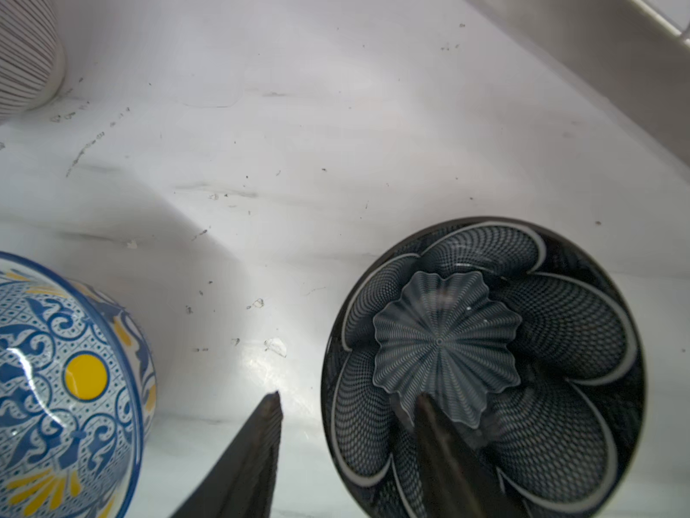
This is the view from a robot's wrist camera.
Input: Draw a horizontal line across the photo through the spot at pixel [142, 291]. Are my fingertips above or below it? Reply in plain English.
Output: The fingertips appear below the spot at pixel [142, 291] in the photo.
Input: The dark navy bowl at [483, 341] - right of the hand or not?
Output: Yes.
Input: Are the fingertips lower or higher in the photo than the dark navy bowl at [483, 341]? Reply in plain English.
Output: In the photo, the fingertips appear lower than the dark navy bowl at [483, 341].
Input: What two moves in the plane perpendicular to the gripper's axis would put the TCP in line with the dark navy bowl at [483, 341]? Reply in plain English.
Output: To line the gripper up with the dark navy bowl at [483, 341] in its own frame, it should move 73 mm to the right and 20 mm down.
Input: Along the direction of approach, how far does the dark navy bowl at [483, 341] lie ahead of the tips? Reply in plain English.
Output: Depth-wise, along the approach, the dark navy bowl at [483, 341] lies in front of the fingers by 49 mm.
